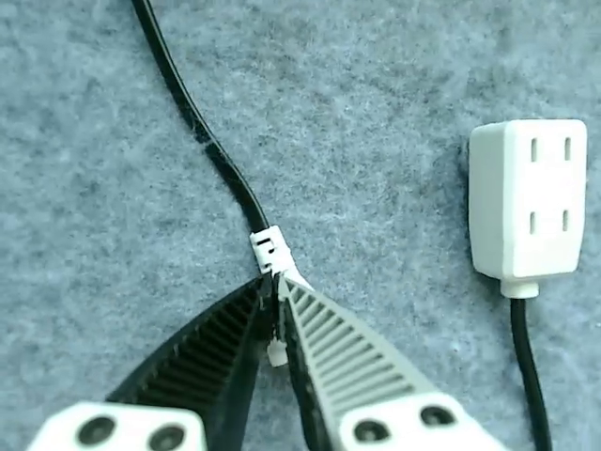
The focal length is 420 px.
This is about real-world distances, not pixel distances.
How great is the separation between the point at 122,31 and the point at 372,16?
0.08 metres

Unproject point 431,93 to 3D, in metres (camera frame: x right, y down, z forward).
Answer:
(0.043, -0.044, 0.140)

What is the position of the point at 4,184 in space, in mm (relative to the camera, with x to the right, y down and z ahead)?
(-81, -11, 116)

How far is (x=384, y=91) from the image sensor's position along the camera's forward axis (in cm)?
13.7

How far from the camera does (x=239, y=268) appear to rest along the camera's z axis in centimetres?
12.9

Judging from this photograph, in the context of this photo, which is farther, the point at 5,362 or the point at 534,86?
the point at 534,86

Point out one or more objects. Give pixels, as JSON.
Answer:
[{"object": "loose black cord", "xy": [202, 141]}]

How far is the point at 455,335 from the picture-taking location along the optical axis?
0.468ft

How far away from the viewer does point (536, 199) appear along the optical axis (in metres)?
0.12

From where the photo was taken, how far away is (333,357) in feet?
0.31

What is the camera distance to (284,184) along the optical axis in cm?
13.1

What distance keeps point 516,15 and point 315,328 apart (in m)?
0.13

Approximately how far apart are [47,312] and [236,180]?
64 mm

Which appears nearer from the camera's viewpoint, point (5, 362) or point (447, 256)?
point (5, 362)

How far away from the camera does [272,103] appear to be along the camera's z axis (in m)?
0.13

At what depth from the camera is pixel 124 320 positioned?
122mm

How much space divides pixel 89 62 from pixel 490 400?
16.5cm
